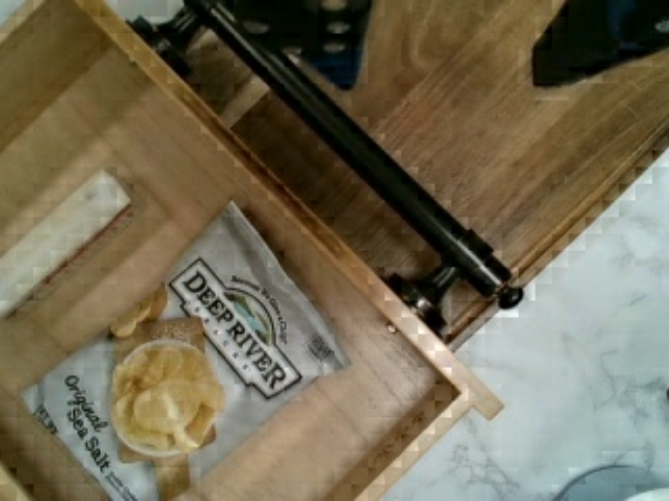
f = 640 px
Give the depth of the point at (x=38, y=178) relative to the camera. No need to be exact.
45 cm

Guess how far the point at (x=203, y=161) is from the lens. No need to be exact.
45 cm

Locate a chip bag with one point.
(x=189, y=366)

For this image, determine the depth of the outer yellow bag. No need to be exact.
not in this picture

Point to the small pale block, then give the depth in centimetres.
(x=49, y=245), 41 cm

